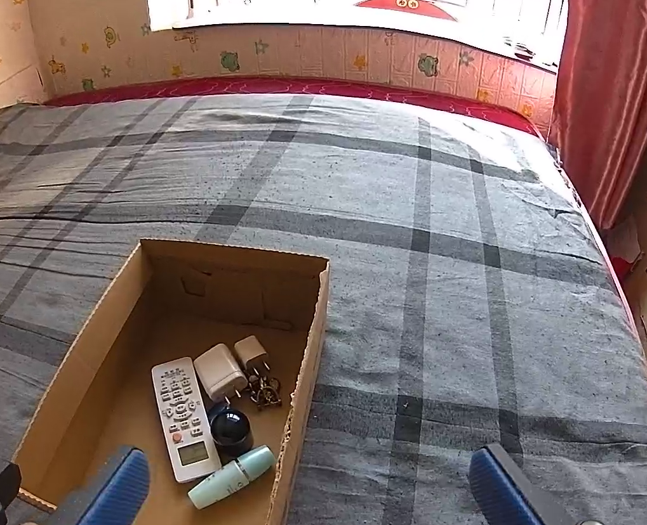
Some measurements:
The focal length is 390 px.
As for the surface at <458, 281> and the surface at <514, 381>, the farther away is the surface at <458, 281>.
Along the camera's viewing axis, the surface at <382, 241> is 58 cm out.
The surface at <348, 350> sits 43 cm from the camera.
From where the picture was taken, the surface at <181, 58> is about 130 cm away.
